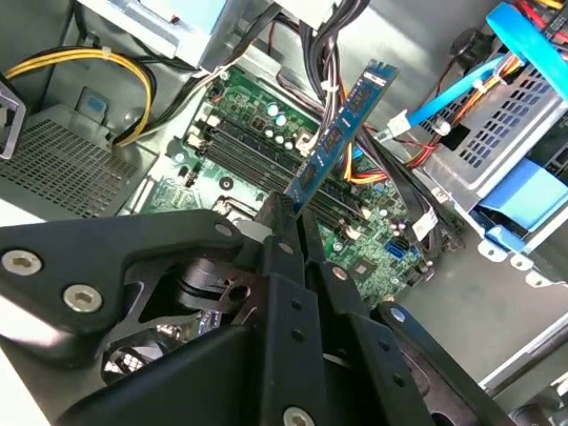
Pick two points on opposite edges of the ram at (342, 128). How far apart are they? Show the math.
True span ≈ 6.0 cm
Opposite edges: (294, 201), (385, 64)
Apparent span = √((385 − 294)² + (201 − 64)²) = 164 px
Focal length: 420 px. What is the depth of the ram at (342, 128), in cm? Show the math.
Depth = focal length × true span ÷ apparent span = 420 × 6.0 ÷ 164 = 15.4 cm
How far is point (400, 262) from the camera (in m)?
0.382
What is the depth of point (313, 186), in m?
0.161
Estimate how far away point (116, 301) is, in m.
0.076
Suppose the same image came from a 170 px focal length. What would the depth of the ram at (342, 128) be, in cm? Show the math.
Depth = focal length × true span ÷ apparent span = 170 × 6.0 ÷ 164 = 6.2 cm
